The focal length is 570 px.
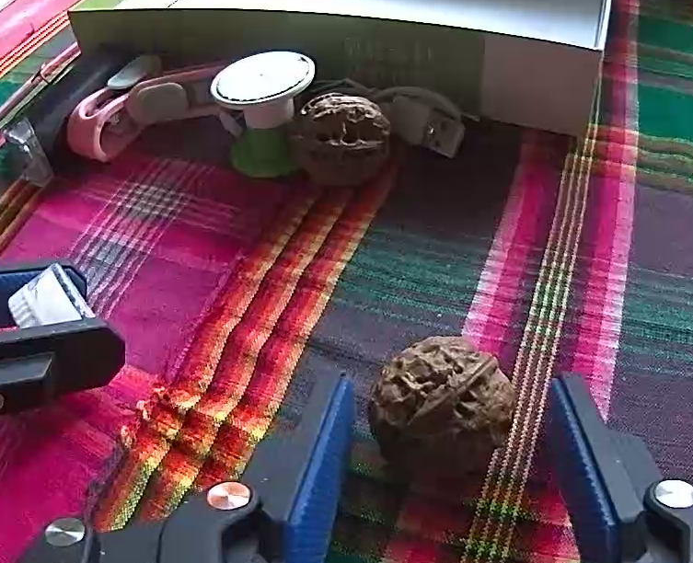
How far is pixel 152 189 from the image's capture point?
19.2 cm

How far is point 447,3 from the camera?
0.25m

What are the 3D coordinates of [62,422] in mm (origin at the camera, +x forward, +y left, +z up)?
(138, 79, -39)

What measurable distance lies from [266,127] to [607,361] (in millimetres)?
124

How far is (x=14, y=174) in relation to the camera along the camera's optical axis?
21.7cm

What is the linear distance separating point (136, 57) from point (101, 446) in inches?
6.40

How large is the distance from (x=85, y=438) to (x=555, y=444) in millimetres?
115

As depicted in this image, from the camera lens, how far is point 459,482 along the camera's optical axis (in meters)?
0.12

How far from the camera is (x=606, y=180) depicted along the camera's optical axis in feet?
0.54

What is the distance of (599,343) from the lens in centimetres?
13.1

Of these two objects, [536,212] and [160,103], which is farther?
[160,103]

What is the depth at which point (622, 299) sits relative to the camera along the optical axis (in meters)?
0.14

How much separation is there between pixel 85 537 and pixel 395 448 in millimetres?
62

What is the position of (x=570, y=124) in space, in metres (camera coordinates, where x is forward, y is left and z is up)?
(0.174, -0.074, 0.053)

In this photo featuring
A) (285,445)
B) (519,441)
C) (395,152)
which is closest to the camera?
(285,445)

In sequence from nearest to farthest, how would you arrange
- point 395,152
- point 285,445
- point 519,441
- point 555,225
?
point 285,445 → point 519,441 → point 555,225 → point 395,152

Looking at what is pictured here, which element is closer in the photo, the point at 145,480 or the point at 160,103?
the point at 145,480

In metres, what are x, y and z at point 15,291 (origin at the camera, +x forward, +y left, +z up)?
(0.143, 0.096, -0.004)

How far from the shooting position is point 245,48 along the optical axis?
0.675 feet

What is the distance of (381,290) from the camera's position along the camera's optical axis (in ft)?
0.50

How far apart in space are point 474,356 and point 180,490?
74 millimetres

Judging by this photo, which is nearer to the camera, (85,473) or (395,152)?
(85,473)

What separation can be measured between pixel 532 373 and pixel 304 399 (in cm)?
5.5
